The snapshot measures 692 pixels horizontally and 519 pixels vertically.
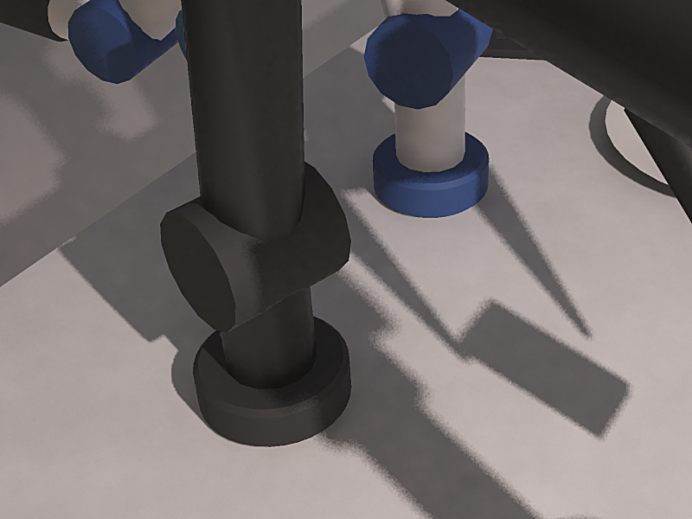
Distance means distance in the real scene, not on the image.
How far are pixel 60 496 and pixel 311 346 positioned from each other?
189mm

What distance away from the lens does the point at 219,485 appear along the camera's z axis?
72.4 centimetres

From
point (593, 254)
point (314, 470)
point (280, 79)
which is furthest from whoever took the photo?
point (593, 254)

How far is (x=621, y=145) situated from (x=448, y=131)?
170 millimetres

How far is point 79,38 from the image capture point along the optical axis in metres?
1.002

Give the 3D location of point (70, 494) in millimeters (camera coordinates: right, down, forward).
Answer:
(-178, 152, 725)

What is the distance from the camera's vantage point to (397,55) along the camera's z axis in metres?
0.863

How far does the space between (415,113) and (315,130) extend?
0.595 feet

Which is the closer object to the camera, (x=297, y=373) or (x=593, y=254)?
(x=297, y=373)

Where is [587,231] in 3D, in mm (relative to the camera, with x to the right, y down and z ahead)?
(197, -23, 915)

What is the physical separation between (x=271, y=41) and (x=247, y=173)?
0.084 metres

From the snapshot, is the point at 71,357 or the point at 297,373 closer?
the point at 297,373

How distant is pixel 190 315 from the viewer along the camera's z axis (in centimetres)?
85.9

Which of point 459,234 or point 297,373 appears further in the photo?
point 459,234

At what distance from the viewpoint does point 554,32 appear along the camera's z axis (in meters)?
0.375

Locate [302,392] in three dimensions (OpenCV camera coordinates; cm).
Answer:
(-2.9, 8.7, 73.7)

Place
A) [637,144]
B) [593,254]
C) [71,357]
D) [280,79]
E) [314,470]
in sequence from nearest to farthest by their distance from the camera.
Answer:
[280,79], [314,470], [71,357], [593,254], [637,144]

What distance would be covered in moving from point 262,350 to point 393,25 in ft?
0.926

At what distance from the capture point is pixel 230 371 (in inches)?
29.53

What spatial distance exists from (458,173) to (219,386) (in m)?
0.298

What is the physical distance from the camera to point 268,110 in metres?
0.604

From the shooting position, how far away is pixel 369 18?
3.327 meters

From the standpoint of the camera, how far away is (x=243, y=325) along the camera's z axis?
2.329 feet
